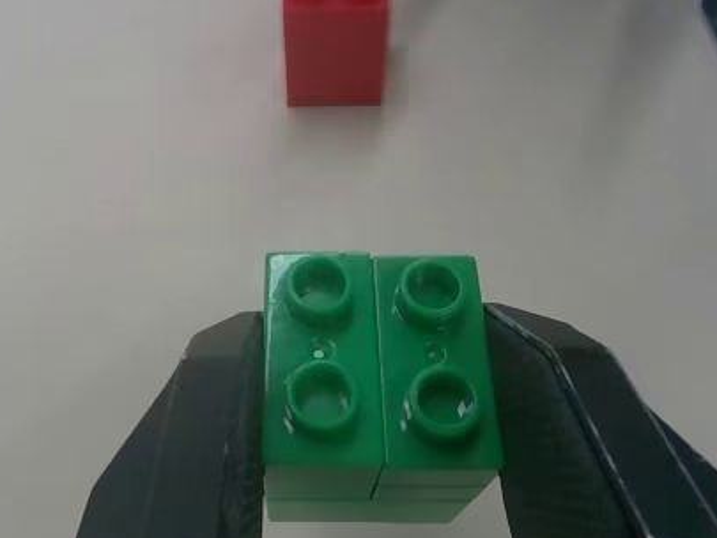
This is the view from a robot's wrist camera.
estimated depth of the spot at pixel (185, 418):
7 centimeters.
camera-to-spot at pixel (593, 445) distance:
7 centimeters.
front-most of the spot at pixel (673, 2), the spot at pixel (385, 413):
The spot at pixel (385, 413).
sensor-to-spot at pixel (611, 186) distance:
20 centimeters.
depth reading for the spot at pixel (287, 434):
9 centimeters.
